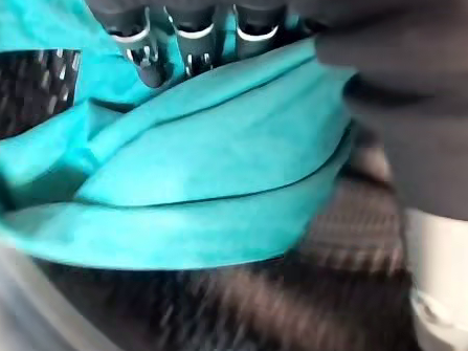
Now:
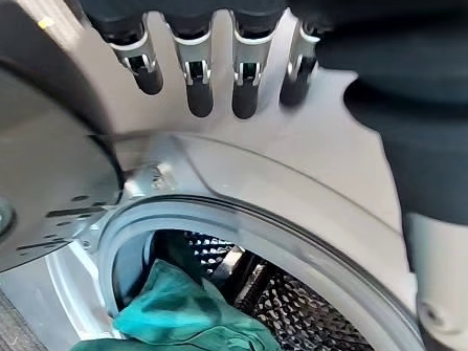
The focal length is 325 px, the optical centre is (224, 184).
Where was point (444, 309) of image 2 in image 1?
on the gripper
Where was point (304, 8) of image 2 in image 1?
on the gripper
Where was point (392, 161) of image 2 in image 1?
on the gripper
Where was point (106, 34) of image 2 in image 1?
on the gripper
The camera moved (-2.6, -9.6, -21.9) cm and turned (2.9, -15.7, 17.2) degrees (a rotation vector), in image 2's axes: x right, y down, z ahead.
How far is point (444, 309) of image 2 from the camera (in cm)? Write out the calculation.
Same point in image 1: it moves with the camera, so can't triangulate
Depth by eye ≈ 8.0 cm
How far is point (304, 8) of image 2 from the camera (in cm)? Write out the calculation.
Same point in image 1: it moves with the camera, so can't triangulate
Depth by eye ≈ 6.1 cm
